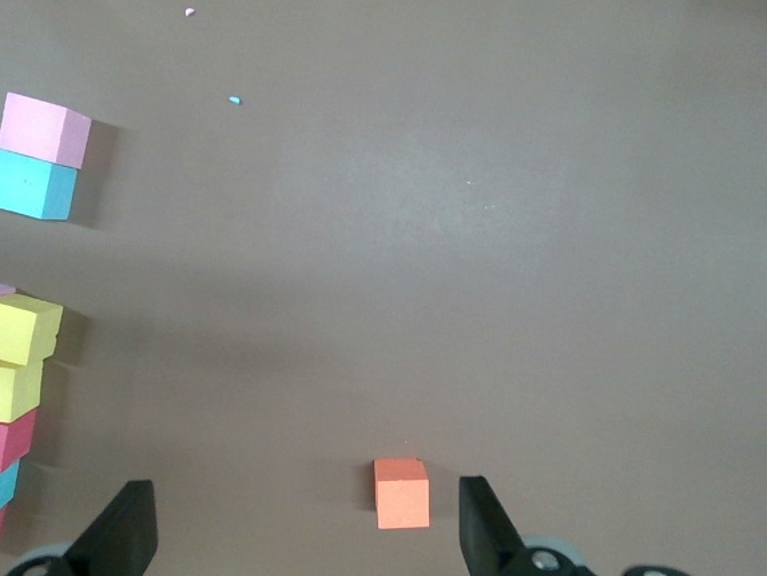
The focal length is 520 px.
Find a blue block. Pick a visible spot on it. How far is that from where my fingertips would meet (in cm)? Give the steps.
Where the fingertips would meet: at (308, 484), depth ≈ 16.4 cm
Blue block: at (35, 187), depth ≈ 54.4 cm
Forward = object depth - fingertip depth = 54.4 - 16.4 = 38.0 cm
Right of the fingertips ≈ -31.4 cm
Down from the fingertips ≈ -17.5 cm
Total distance = √(forward² + right² + down²) = √(38.0² + (-31.4)² + (-17.5)²) = 52.3 cm
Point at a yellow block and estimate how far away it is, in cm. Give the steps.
Pixel: (20, 326)
Edge pixels: (11, 362), (25, 296)
Apparent size = √((25 - 11)² + (362 - 296)²) = 67 px
Physical size ≈ 7.7 cm
Distance from the camera = focal length · physical size / apparent size = 520 · 7.7 / 67 = 59.8 cm
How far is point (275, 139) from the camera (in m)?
0.601
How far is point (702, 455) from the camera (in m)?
0.661
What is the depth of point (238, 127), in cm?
59.8
